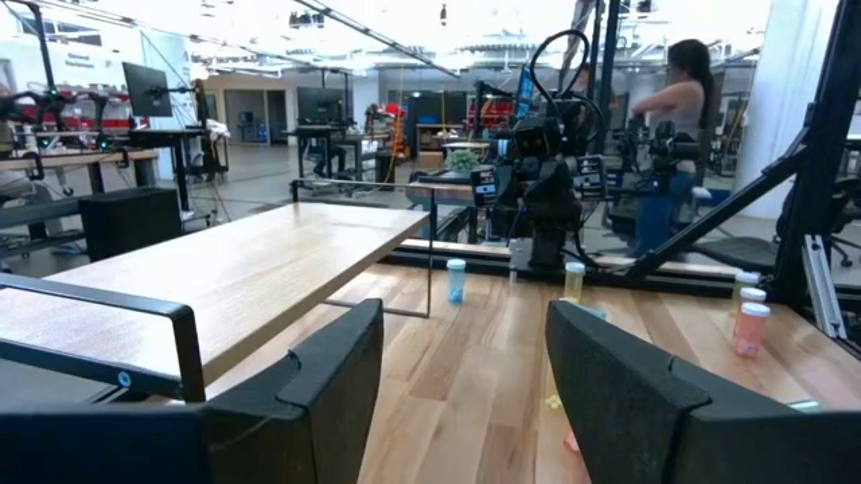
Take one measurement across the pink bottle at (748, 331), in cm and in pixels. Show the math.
Actual span ≈ 6.5 cm
Endpoints: (743, 355), (756, 303)
Span in the image = √((756 − 743)² + (355 − 303)²) = 54 px
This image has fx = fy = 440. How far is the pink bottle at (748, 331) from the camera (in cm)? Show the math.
Distance = focal length × actual span / span in the image = 440 × 6.5 / 54 = 53.0 cm
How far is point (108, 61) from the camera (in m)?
3.573
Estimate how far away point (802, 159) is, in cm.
60.5
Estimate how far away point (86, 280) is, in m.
0.305
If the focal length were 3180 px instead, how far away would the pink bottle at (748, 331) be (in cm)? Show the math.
Distance = focal length × actual span / span in the image = 3180 × 6.5 / 54 = 382.8 cm
